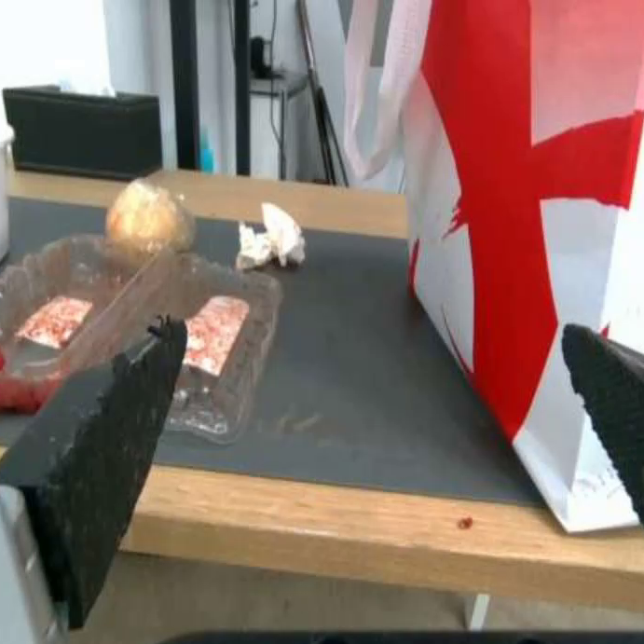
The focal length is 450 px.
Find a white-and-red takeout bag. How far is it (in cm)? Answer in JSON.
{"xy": [595, 143], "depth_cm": 19.7}
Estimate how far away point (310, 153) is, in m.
2.929
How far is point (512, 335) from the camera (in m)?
0.261
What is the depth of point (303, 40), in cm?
261.0
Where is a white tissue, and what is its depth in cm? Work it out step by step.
Pixel: (280, 243)
Edges: (240, 237), (301, 232)
Apparent size = √((301 − 240)² + (237 − 232)²) = 61 px
Actual size ≈ 6.7 cm
Distance from the camera = focal length × actual size / apparent size = 450 × 6.7 / 61 = 49.4 cm
